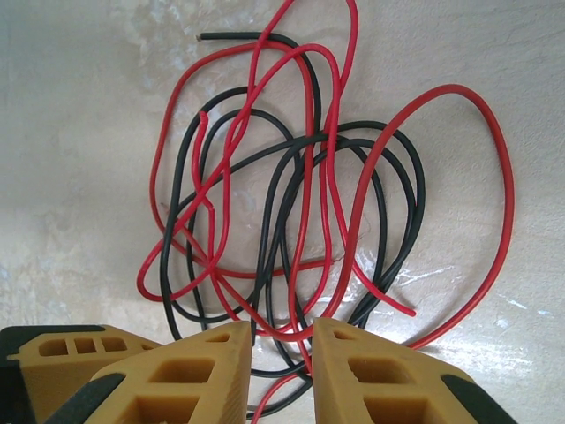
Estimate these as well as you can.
What depth would a depth sensor at the camera report for point <546, 255>? In inches, please.
Roughly 5.5 inches.
Checking: how far is point <267, 200> from my camera right now? In inches, please.
Roughly 6.6 inches.
Point <290, 349> and point <335, 144>: which of them is farther from the lens?
Point <290, 349>.
distance from camera to point <50, 338>? In inches, please.
Roughly 5.6 inches.
How far away from the viewer does point <20, 407> sit? In inches, please.
Roughly 5.1 inches.
Under 4.2 inches from the camera, point <418, 326>? Return a boolean.
False
Point <50, 338> is how far from point <290, 349>? In inches, please.
Roughly 4.4 inches.
How far would I have to move to get from point <20, 407> to point <418, 326> in a straight line? In inches, please.
Roughly 6.5 inches.
